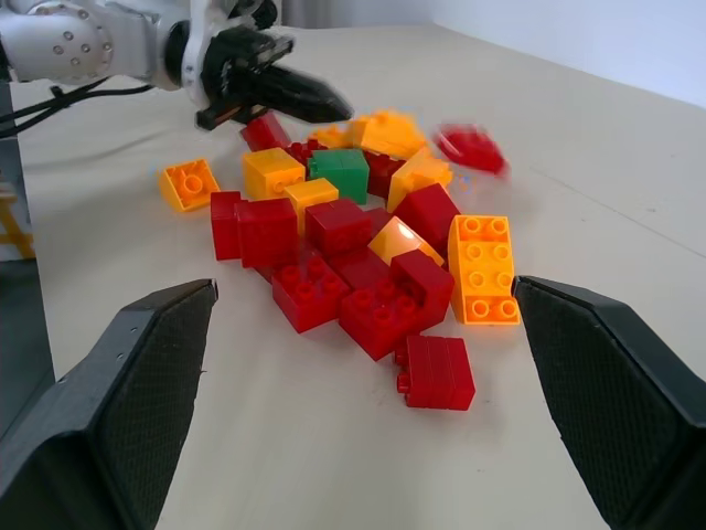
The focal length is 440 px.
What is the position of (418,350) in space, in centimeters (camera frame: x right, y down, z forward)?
(3.4, 4.1, 20.6)

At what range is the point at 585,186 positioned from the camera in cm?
38.3

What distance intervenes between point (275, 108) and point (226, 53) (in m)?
0.05

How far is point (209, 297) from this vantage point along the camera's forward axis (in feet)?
0.32

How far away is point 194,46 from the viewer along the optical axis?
282 mm

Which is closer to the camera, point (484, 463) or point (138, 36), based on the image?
point (484, 463)

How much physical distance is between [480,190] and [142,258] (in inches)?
10.31

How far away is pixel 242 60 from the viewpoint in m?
0.28

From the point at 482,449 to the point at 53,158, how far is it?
0.38 metres

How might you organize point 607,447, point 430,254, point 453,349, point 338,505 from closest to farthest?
1. point 607,447
2. point 338,505
3. point 453,349
4. point 430,254

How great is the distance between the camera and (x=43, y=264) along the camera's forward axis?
0.836 feet

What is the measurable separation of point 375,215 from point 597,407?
0.755 ft

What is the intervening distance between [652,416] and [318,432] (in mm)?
147

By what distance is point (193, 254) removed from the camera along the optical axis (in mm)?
273

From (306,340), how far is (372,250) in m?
0.07

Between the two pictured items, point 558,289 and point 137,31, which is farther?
point 137,31

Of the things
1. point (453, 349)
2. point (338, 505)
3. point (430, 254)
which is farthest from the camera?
point (430, 254)

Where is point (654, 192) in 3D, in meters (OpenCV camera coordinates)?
(0.273, -0.062, 0.381)

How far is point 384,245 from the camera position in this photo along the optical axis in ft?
0.86

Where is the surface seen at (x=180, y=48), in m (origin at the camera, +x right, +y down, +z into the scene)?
(-0.113, -0.147, 0.296)

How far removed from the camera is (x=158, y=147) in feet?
1.25

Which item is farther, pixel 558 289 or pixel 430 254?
pixel 430 254

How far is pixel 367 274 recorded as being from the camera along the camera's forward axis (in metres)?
0.25
